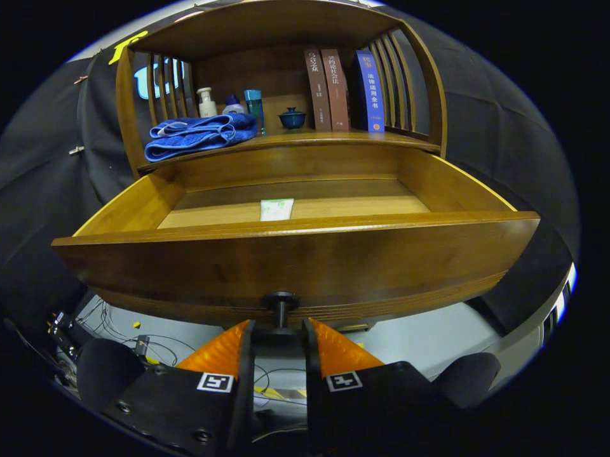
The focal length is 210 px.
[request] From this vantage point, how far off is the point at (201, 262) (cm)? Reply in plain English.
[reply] Along the camera's viewing axis, the point at (201, 262) is 12.5 cm out.
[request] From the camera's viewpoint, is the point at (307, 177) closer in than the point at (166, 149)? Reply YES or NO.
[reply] NO.
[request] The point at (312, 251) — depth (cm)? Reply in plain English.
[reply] The depth of the point at (312, 251) is 12.4 cm.
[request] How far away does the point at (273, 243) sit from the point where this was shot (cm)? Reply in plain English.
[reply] The point at (273, 243) has a depth from the camera of 11.9 cm.
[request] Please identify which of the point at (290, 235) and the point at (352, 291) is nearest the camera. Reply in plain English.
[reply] Of the point at (290, 235) and the point at (352, 291), the one in front from the camera's view is the point at (290, 235).
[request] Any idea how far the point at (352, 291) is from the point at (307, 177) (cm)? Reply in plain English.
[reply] The distance from the point at (352, 291) to the point at (307, 177) is 32.6 cm.
